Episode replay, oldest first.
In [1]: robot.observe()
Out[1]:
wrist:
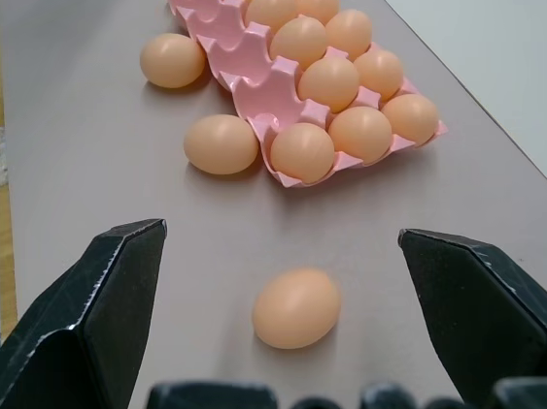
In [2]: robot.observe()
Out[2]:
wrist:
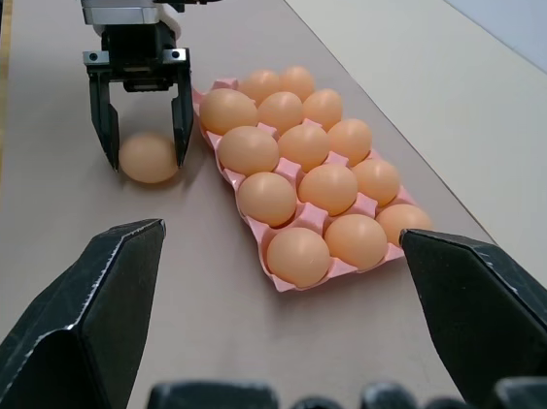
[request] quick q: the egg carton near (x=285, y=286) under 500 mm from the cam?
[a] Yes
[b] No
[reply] [a]
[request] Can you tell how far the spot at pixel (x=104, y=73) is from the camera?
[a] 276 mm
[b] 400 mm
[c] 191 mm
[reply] [a]
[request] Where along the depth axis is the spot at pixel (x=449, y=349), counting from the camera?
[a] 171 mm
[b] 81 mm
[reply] [b]
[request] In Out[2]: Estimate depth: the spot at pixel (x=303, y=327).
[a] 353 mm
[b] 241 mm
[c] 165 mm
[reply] [b]
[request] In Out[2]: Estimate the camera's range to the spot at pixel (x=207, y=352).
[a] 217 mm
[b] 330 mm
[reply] [a]
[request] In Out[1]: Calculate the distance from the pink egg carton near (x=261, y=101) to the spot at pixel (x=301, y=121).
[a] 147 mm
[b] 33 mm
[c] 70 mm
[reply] [b]
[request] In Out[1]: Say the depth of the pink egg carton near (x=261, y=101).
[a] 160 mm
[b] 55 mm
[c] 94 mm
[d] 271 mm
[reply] [d]
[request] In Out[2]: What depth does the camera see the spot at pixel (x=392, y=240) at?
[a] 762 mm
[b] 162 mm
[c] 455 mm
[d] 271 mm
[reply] [d]
